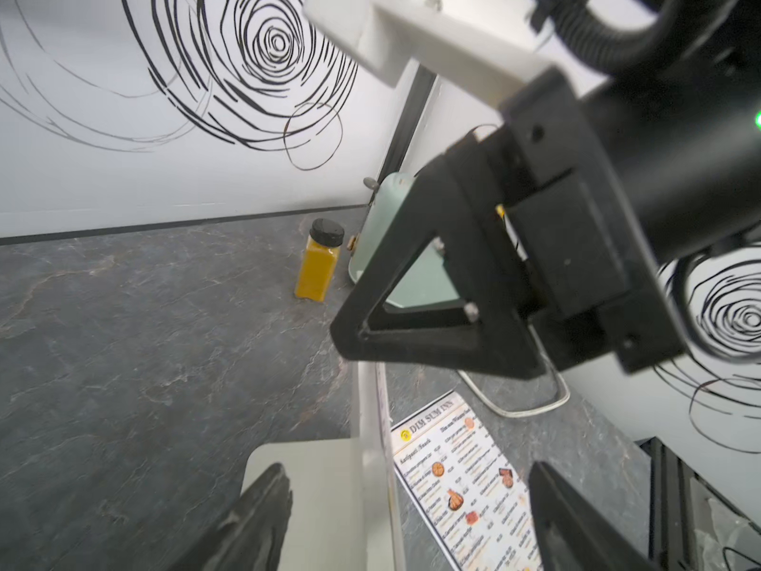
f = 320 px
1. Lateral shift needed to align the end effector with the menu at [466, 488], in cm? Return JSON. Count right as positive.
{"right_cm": 6.5}
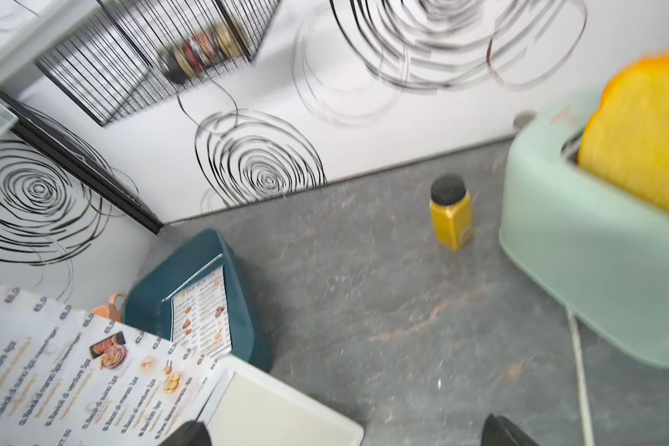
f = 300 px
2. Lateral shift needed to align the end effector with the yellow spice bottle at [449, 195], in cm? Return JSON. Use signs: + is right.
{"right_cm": 13.1}
